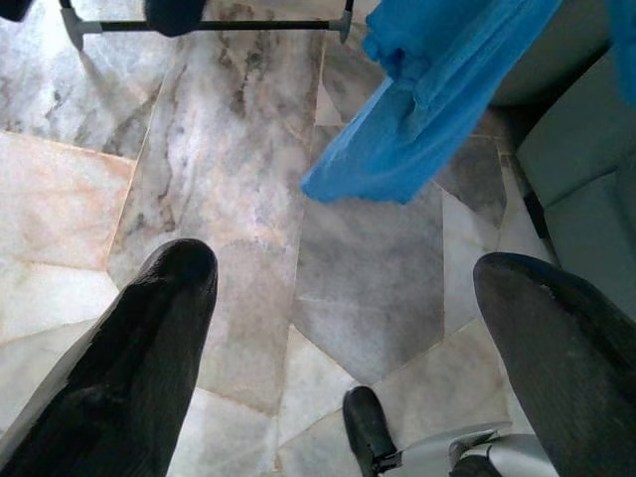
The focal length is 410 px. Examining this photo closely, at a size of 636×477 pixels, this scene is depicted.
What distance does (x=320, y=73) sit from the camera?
915 mm

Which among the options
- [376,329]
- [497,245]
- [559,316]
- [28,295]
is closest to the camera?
[559,316]

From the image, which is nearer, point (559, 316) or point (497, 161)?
point (559, 316)

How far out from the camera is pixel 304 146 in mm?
838

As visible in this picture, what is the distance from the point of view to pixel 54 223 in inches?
25.92

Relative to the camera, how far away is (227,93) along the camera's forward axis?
2.705ft

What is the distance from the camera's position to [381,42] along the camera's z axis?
344mm

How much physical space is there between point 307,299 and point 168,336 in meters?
0.667

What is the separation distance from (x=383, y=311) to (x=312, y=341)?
151 millimetres

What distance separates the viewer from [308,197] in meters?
0.797

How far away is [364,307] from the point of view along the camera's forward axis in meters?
0.757

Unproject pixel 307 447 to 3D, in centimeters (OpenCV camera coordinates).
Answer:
(-2.5, 33.7, 65.0)

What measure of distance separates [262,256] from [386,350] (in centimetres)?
28.3

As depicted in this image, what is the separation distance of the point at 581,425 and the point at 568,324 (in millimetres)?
17

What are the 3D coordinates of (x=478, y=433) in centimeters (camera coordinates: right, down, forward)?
(16.1, 20.2, 41.7)

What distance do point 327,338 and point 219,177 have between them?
1.179 feet

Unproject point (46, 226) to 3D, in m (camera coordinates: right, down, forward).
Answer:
(-0.451, -0.021, 0.654)

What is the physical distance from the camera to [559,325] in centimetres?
7.1

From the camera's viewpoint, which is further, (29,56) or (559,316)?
(29,56)

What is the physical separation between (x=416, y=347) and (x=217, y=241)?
41.9 cm

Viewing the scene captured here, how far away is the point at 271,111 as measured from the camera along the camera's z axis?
0.841m

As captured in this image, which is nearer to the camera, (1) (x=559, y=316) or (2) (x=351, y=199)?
(1) (x=559, y=316)

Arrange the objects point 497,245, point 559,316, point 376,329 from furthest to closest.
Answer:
1. point 497,245
2. point 376,329
3. point 559,316
